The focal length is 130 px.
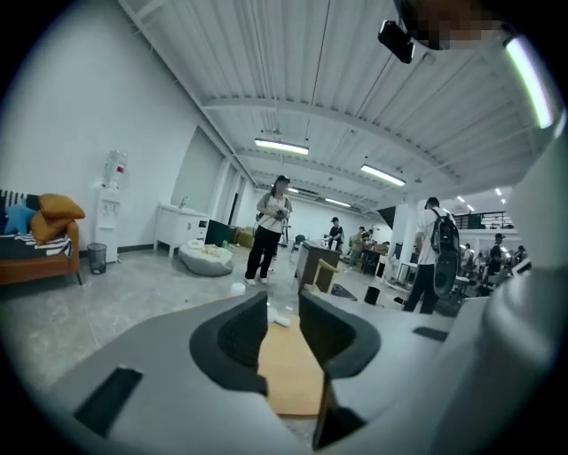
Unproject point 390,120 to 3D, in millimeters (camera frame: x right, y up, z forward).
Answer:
(1637, 1619, 1392)

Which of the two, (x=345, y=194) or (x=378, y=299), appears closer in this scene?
(x=378, y=299)

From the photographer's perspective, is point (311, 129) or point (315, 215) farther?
point (315, 215)

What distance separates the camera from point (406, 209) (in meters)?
3.494

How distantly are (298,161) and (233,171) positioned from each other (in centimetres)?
234.7

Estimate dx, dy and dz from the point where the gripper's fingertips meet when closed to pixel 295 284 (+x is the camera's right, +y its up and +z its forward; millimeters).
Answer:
(225, -977, 2135)

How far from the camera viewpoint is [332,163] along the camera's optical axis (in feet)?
10.767

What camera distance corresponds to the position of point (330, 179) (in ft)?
13.618

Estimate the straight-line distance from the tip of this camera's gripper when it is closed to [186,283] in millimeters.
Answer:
1743

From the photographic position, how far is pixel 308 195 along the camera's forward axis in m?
4.997

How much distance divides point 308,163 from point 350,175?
4.117 ft

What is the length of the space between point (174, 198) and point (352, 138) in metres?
3.751

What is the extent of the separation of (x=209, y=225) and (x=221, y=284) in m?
1.837

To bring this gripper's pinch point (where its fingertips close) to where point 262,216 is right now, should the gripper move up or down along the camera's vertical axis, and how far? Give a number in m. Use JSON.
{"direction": "up", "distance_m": 0.199}

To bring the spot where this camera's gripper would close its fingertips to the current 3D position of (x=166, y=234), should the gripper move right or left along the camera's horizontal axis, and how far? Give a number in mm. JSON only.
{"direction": "left", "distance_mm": 1905}

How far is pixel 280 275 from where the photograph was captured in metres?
2.561

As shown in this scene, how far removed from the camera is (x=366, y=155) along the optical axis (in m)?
2.469

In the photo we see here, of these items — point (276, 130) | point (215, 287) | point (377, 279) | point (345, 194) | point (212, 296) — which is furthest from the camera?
point (345, 194)

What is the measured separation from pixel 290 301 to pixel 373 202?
491.4 centimetres

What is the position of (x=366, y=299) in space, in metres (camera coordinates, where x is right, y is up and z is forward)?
(1.468, -1.269, 1.949)

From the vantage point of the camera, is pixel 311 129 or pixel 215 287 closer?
pixel 215 287

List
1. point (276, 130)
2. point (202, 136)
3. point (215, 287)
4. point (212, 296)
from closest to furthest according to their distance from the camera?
point (212, 296), point (215, 287), point (276, 130), point (202, 136)

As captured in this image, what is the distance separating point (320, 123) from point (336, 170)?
1.741 m

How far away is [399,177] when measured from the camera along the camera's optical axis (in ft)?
8.870

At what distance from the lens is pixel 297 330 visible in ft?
1.771

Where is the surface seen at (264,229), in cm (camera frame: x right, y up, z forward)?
(-25.1, -4.7, 187.5)

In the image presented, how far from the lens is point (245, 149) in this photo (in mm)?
3628
